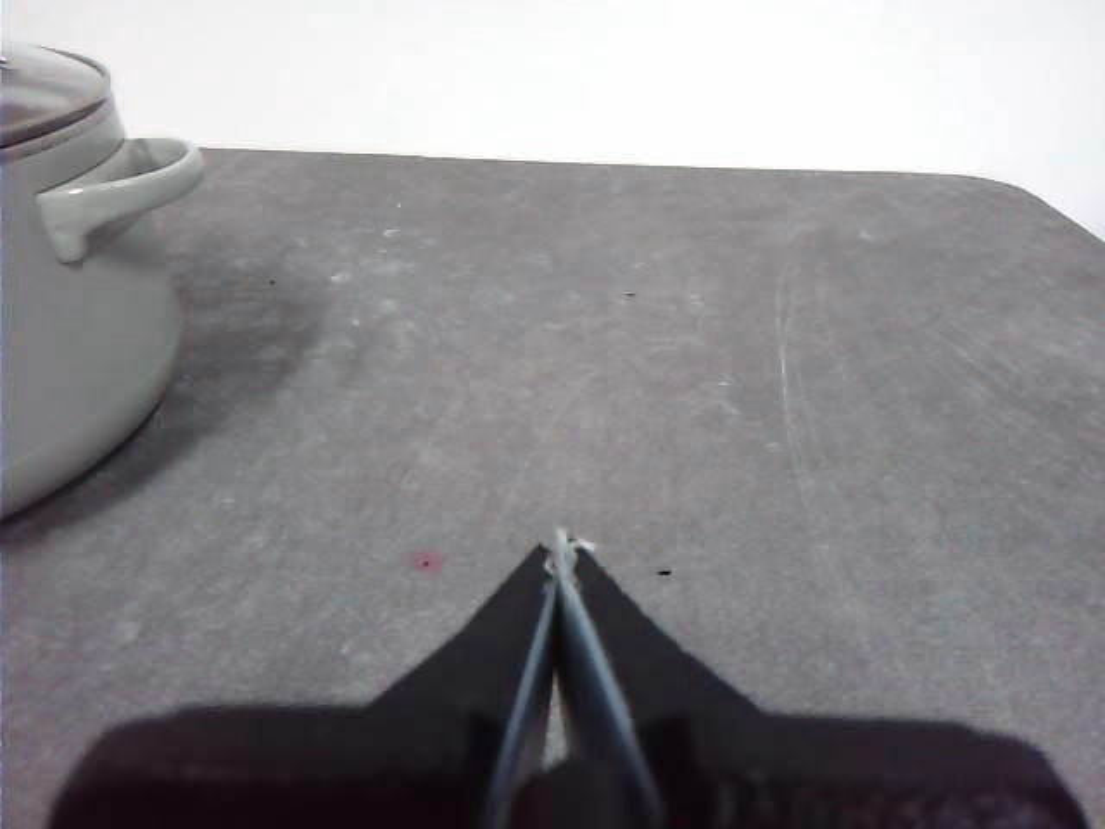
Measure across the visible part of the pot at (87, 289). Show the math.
True size ≈ 16.0 cm
Edges: (101, 68), (101, 456)
Apparent size = 456 - 68 = 388 px
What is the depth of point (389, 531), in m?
0.306
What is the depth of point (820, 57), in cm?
67.7
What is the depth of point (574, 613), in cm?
10.6
